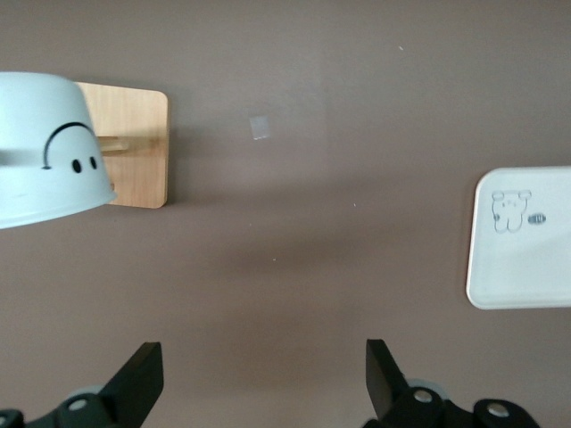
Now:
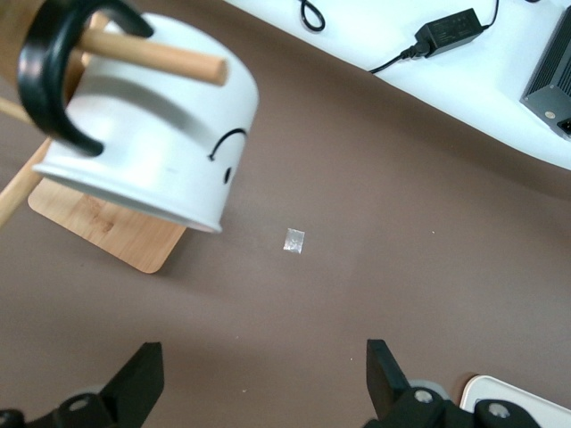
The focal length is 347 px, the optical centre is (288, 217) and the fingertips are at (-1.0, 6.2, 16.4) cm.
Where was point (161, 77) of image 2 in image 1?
out of view
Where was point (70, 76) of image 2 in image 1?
out of view
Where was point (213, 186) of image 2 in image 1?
[66, 183]
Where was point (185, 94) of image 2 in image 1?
out of view
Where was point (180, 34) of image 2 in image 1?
out of view
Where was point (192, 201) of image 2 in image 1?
[51, 205]
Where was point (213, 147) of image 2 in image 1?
[42, 159]
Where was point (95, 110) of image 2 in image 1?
out of view
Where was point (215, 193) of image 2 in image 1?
[73, 186]
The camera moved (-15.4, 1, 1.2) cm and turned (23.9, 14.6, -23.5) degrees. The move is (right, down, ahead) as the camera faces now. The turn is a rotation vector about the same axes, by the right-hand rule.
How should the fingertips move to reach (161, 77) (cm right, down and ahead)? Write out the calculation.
Match in image 1: out of view, so can't triangulate
Depth ≈ 15.4 cm
Right of the camera = (x − centre x) × depth ÷ focal length = (161 − 288) × 15.4 ÷ 347 = -5.6 cm
Down from the camera = (y − centre y) × depth ÷ focal length = (77 − 217) × 15.4 ÷ 347 = -6.2 cm
Offset = (right, down, depth) − fingertips = (-5.6, -6.2, 15.4) − (-1.0, 6.2, 16.4) = (-4.6, -12.4, -1.0) cm
Would the fingertips close on that exact spot? no
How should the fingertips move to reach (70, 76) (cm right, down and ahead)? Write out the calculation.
Match in image 1: out of view, so can't triangulate
Depth ≈ 15.8 cm
Right of the camera = (x − centre x) × depth ÷ focal length = (70 − 288) × 15.8 ÷ 347 = -9.9 cm
Down from the camera = (y − centre y) × depth ÷ focal length = (76 − 217) × 15.8 ÷ 347 = -6.4 cm
Offset = (right, down, depth) − fingertips = (-9.9, -6.4, 15.8) − (-1.0, 6.2, 16.4) = (-8.9, -12.6, -0.6) cm
Would the fingertips close on that exact spot? no
